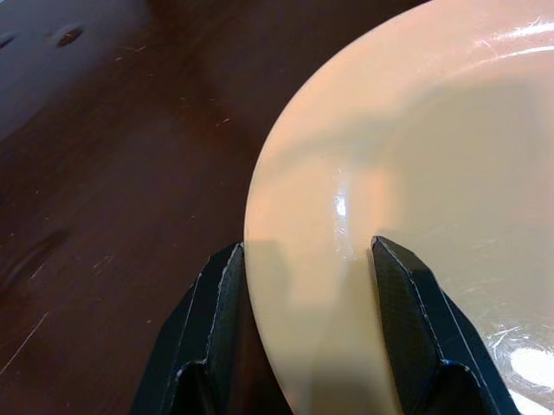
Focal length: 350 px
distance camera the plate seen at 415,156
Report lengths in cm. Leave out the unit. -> 13.0
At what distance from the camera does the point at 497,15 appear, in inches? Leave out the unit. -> 4.9
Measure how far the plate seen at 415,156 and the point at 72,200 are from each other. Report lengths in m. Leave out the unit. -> 0.155
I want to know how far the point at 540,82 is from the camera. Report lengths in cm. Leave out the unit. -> 12.6
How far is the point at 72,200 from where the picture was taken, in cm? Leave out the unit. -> 16.6
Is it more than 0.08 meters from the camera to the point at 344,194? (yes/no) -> Yes
